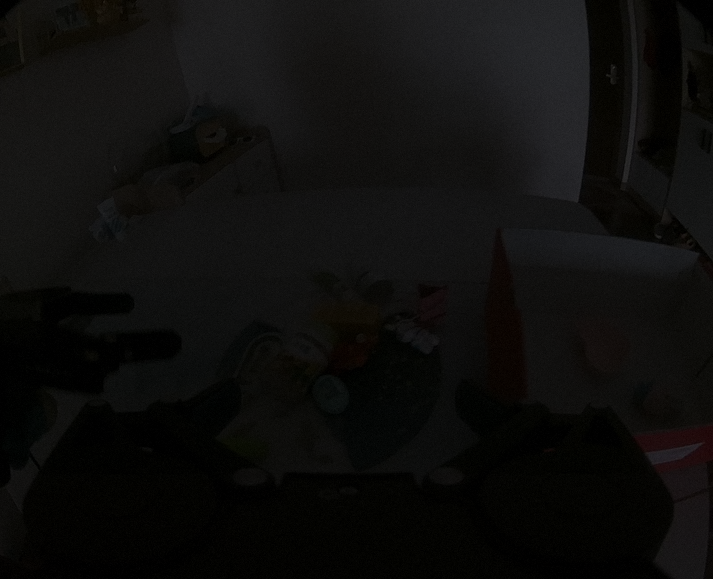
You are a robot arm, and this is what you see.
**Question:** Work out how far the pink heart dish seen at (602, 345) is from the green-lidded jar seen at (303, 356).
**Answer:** 30.3 centimetres

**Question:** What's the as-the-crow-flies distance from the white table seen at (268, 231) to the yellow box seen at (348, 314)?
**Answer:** 31.6 centimetres

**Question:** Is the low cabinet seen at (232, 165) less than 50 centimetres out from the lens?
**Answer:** no

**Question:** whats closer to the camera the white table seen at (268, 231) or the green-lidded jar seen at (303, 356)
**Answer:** the green-lidded jar

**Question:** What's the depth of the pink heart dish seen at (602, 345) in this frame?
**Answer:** 26.6 centimetres

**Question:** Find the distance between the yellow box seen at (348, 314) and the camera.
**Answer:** 34.6 centimetres

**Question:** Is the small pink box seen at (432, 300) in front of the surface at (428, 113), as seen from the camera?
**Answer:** yes

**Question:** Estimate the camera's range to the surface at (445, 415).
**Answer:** 27.8 centimetres

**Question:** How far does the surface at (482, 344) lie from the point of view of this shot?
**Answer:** 32.9 centimetres

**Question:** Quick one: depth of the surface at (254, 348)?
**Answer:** 35.9 centimetres

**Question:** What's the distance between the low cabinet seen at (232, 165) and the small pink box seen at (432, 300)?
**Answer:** 95.7 centimetres

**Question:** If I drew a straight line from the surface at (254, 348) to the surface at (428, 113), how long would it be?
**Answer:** 108.9 centimetres

